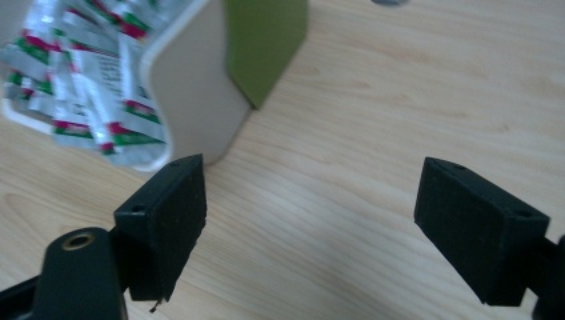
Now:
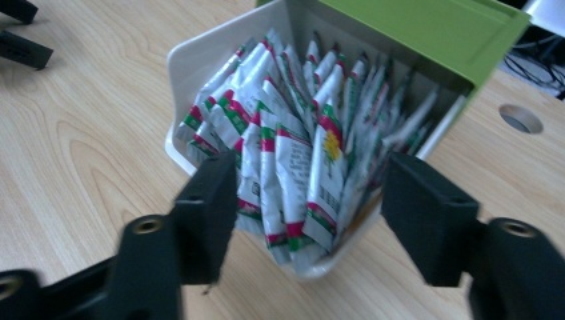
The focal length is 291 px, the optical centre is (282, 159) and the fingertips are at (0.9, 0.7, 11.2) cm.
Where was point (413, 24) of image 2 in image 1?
out of view
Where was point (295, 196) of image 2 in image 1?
[111, 101]
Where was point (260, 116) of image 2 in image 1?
[59, 42]
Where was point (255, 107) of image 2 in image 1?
[49, 34]
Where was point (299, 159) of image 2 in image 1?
[114, 71]
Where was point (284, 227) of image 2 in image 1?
[107, 130]
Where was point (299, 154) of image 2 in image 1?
[112, 66]
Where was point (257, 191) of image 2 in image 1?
[81, 111]
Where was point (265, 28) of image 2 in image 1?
out of view
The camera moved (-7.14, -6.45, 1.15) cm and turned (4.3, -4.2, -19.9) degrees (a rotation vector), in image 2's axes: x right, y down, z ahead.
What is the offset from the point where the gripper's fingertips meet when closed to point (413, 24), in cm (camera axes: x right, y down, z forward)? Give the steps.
Same point in image 1: out of view, so can't triangulate
Depth ≈ 17.7 cm
Right of the camera ≈ 8.1 cm
Down from the camera ≈ -8.3 cm
From the fingertips = (right, down, depth) - fingertips = (8.1, -8.3, 17.7) - (0.9, 0.7, 11.2) = (7.2, -9.0, 6.5) cm
Between the fingers? no
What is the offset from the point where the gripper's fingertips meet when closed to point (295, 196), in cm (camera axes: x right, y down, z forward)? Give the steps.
Same point in image 1: (111, 101)
Lens distortion: small
Corrected for the turn = (111, 101) rotated by (-4.3, 4.2, 19.9) degrees = (165, 77)
Shift in x = 165 - 295 = -130 px
Pixels from centre = 165 - 282 = -117 px
Depth = (focal length · move right - pixels from centre · move ahead) / shift = (291 · (-7.14) - (-117) · 1.15) / (-130) = (-2077.74 - (-134.55)) / (-130) = -1943.19 / (-130) = 14.9 cm
Right of the camera = (x - centre x) · depth / focal length = (295 - 282) · 14.9 / 291 = 0.7 cm
Down from the camera = (y - centre y) · depth / focal length = (196 - 159) · 14.9 / 291 = 1.9 cm
From the fingertips = (right, down, depth) - fingertips = (0.7, 1.9, 14.9) - (0.9, 0.7, 11.2) = (-0.2, 1.2, 3.7) cm
Between the fingers? no
